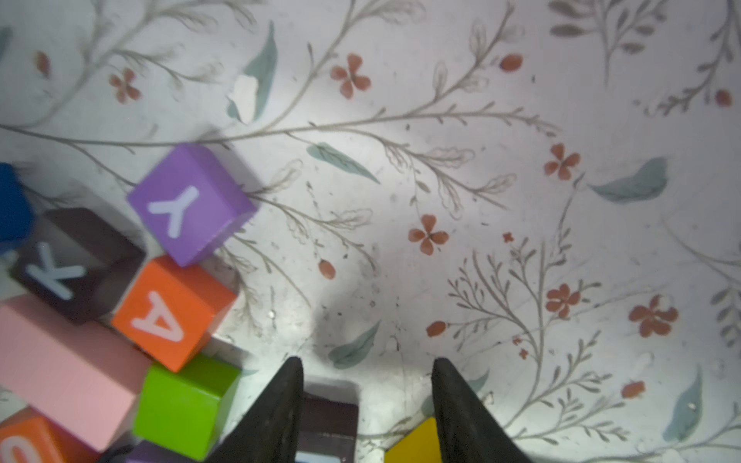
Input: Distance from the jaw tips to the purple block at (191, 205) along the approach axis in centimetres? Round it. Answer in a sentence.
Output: Ignoring sideways offset, the purple block at (191, 205) is ahead of the fingertips along the gripper's pointing direction by 2 centimetres.
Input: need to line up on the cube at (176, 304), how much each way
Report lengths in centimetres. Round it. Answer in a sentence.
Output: The planar move that aligns the end effector with the cube at (176, 304) is 7 centimetres left and 2 centimetres up.
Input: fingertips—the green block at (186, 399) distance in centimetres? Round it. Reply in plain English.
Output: Distance from the fingertips to the green block at (186, 399): 7 centimetres.
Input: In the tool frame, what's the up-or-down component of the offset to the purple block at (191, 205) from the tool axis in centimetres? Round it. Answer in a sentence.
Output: In the tool frame, the up-or-down offset from the tool line to the purple block at (191, 205) is 5 centimetres up.
